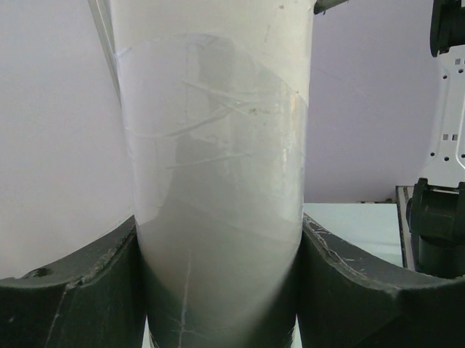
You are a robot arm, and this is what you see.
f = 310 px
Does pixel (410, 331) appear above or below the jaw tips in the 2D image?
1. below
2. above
1
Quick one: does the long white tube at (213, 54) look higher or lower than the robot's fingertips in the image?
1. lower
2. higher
2
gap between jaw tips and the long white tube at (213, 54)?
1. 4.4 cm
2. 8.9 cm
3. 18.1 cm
2
